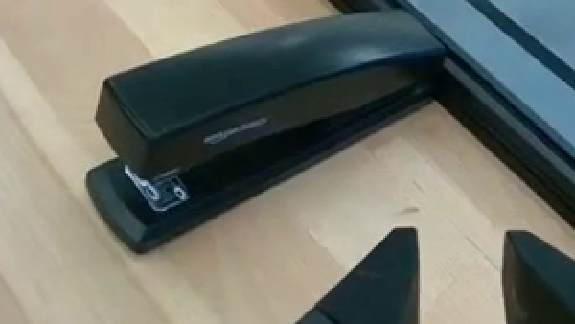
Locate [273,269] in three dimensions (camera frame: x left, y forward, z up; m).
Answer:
(0.004, 0.234, -0.039)

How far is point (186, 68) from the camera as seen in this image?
21.3cm

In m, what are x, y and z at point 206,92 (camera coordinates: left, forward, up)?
(0.025, 0.209, 0.022)

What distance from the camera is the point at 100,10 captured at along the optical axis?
0.992 ft

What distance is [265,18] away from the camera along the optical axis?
12.47 inches

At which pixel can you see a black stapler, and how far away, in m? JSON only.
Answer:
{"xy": [253, 106], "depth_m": 0.215}

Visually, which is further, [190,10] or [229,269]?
[190,10]

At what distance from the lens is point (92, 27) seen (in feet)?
0.97

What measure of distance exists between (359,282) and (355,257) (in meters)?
0.16

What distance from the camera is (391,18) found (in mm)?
272

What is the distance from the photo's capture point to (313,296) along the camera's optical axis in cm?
22.9

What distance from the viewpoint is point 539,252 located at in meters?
0.09

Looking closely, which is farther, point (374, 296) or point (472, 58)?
point (472, 58)

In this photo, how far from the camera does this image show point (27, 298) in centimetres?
21.7

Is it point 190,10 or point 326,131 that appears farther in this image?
point 190,10

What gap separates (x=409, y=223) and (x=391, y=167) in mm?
28

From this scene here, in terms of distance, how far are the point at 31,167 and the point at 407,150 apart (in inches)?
5.86

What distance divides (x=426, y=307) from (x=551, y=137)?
102 millimetres
